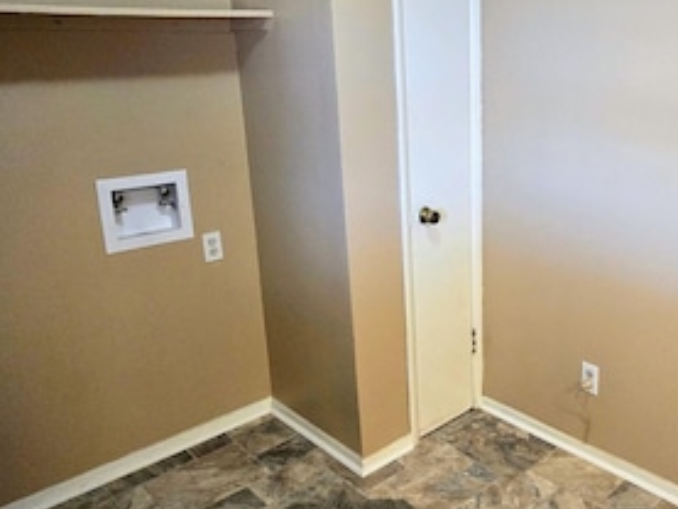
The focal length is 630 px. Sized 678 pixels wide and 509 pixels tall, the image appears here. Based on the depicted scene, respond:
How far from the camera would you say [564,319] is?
2196 mm

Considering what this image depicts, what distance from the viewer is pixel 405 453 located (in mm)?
2449

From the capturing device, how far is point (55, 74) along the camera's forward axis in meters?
2.20

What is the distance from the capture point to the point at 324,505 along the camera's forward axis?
2.26 m

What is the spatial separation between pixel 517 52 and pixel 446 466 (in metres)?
1.55

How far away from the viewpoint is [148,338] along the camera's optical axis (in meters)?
2.54

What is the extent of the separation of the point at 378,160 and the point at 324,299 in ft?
1.81

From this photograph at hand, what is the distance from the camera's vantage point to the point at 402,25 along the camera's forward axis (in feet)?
6.79

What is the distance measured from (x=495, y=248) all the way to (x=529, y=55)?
76 centimetres

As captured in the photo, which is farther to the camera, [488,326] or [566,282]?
[488,326]

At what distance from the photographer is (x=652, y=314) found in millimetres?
1880

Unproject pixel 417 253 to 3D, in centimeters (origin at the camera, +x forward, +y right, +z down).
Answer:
(232, 31, -1)

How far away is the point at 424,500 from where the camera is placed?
2197 mm

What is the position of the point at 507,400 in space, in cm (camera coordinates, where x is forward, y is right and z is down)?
(255, 73, 61)

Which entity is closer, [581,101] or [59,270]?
[581,101]

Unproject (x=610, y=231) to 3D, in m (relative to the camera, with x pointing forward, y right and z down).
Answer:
(1.95, 0.92, -0.08)

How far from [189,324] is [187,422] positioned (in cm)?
39

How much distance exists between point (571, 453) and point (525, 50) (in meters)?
1.52

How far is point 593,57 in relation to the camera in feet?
6.10

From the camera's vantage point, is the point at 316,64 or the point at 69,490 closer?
the point at 316,64

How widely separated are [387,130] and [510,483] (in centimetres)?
132
